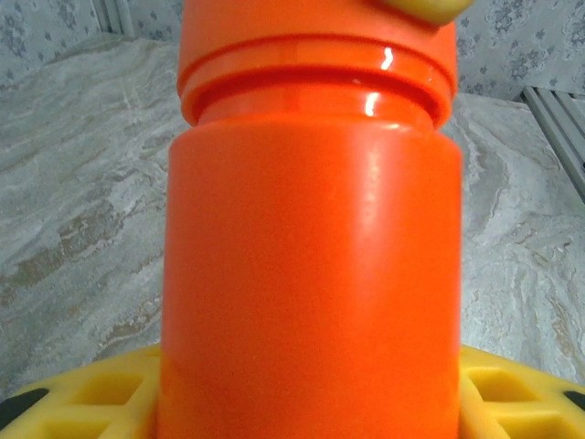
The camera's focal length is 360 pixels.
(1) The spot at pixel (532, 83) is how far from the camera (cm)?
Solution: About 60.0 centimetres.
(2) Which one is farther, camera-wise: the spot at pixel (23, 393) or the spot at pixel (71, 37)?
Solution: The spot at pixel (71, 37).
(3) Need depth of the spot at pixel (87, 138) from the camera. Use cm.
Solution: About 38.8 centimetres.
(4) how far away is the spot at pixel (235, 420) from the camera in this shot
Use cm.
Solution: About 4.7 centimetres.
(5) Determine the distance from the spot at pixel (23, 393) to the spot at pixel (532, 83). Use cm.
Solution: About 74.6 centimetres.
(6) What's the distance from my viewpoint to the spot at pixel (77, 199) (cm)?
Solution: About 32.4 centimetres.
